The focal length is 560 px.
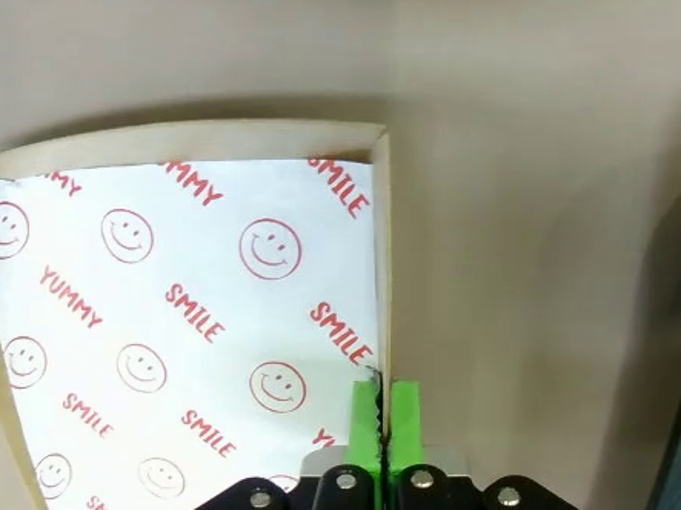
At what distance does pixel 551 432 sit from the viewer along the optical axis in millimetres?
156

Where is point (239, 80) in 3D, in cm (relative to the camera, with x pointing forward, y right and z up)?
(14.0, -2.7, 4.5)

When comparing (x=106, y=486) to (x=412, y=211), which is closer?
(x=412, y=211)

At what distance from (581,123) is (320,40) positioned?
6.9 cm

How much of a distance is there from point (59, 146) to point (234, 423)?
0.096 m

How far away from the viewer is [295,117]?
140 millimetres

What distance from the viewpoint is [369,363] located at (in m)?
0.151

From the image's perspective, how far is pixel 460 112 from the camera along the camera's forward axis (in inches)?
5.28

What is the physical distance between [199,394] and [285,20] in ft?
0.356

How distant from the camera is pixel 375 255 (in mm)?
142

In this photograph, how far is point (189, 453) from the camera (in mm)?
169

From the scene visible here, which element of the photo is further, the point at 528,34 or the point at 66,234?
the point at 66,234

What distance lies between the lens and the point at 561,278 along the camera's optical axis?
142mm

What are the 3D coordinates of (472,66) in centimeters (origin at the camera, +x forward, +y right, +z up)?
(13.0, 3.2, 4.7)

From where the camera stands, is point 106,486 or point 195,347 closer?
point 195,347

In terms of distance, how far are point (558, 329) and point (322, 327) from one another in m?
0.066

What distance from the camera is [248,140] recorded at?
135 millimetres

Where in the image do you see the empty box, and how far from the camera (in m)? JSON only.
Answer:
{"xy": [172, 327], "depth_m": 0.155}
